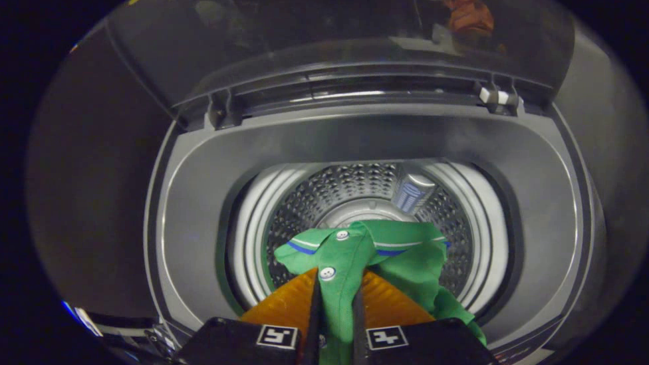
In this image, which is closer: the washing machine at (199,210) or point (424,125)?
Pretty sure it's point (424,125).
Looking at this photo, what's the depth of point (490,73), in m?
Maybe 0.109 m.
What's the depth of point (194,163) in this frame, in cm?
The camera is 17.7 cm from point (194,163).
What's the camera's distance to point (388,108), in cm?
The camera is 14.0 cm from point (388,108).
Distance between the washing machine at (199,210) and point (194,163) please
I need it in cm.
I get 5.4 cm.
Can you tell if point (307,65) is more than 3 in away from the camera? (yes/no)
Yes
